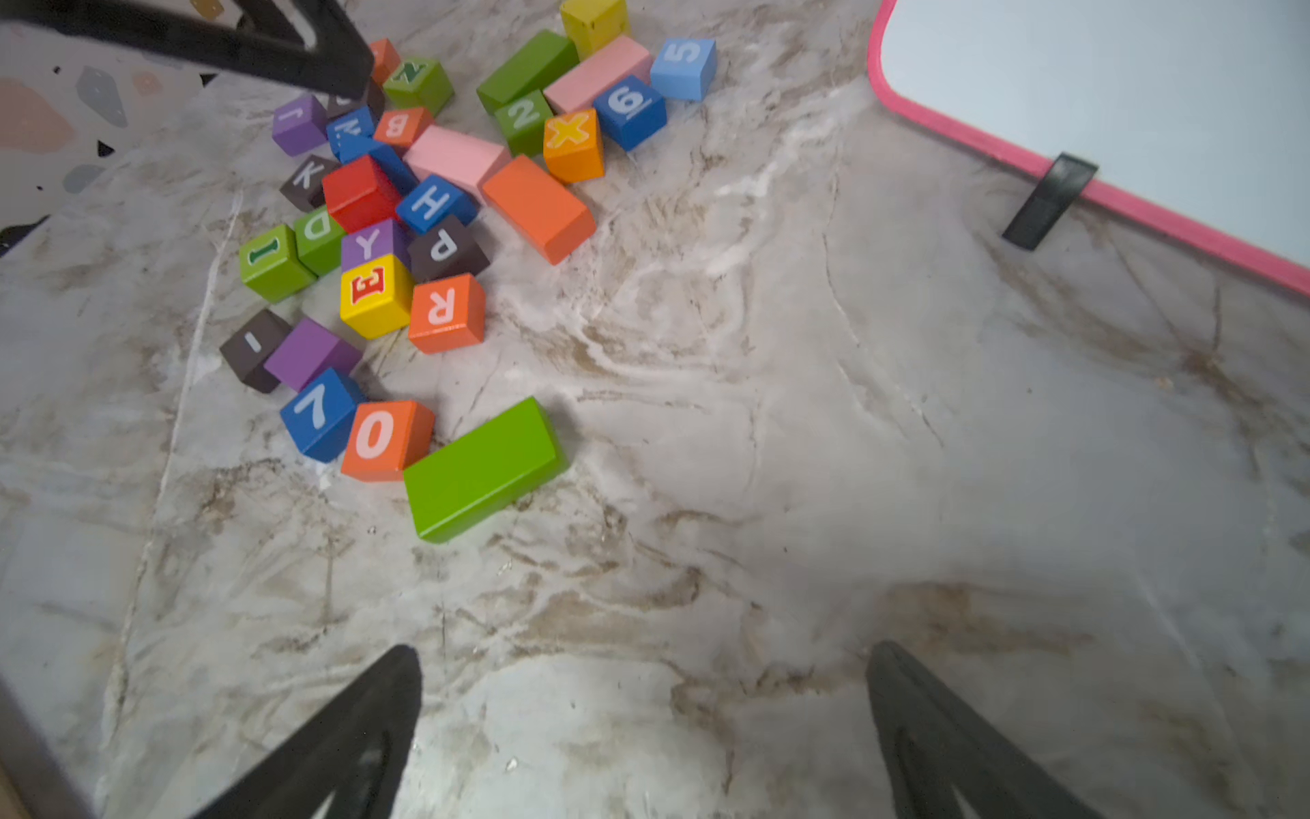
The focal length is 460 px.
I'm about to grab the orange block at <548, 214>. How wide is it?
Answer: 3.1 centimetres
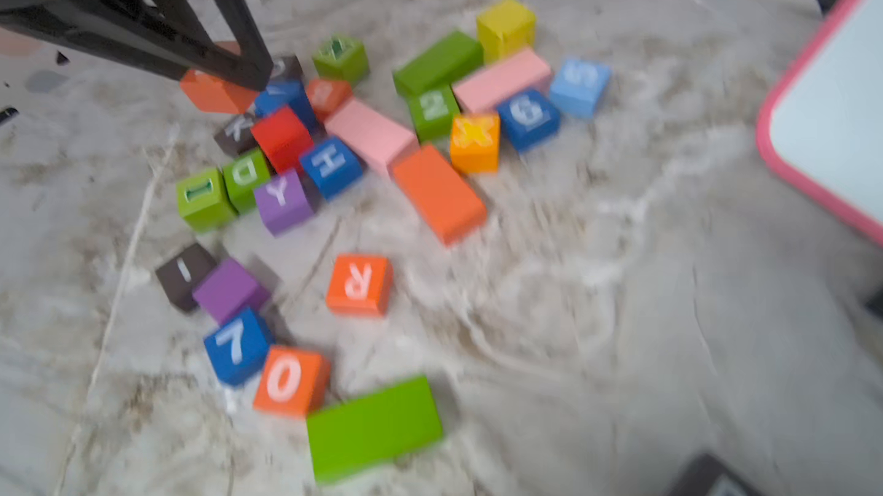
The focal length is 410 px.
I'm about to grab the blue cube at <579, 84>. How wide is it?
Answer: 3.1 centimetres
